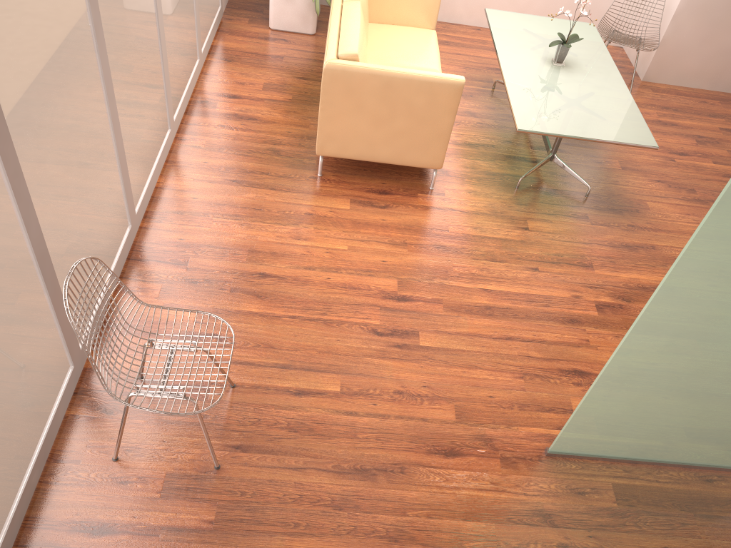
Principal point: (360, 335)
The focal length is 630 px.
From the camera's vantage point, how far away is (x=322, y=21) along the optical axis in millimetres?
5937

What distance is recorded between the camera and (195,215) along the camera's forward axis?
3.89 meters

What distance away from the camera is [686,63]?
5837 mm

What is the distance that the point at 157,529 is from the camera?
259 cm

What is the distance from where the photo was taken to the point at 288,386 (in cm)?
314

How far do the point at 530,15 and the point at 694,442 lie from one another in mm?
3882

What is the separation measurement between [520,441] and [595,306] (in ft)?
3.87

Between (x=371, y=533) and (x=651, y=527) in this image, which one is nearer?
(x=371, y=533)

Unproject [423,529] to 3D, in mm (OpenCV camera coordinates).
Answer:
(271, 843, 2729)

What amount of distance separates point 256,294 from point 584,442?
1.88m

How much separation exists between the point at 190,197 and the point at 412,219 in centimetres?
144

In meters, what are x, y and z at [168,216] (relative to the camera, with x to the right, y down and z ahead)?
(-1.18, -0.73, 3.86)

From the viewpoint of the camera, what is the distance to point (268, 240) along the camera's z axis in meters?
3.82

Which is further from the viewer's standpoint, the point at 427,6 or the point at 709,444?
the point at 427,6

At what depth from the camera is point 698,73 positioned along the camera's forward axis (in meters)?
5.90

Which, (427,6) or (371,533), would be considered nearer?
(371,533)

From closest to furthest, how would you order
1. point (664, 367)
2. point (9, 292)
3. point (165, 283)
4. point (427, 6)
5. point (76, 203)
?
point (9, 292), point (664, 367), point (76, 203), point (165, 283), point (427, 6)

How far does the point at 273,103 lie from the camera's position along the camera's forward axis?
4.87 meters

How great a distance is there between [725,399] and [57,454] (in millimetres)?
2894

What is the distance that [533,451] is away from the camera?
10.1 feet

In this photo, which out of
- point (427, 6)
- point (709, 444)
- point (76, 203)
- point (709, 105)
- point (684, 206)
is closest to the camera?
point (76, 203)

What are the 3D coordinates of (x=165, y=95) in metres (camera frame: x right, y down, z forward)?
(-1.26, -1.54, 4.07)

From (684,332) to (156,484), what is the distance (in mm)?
2226
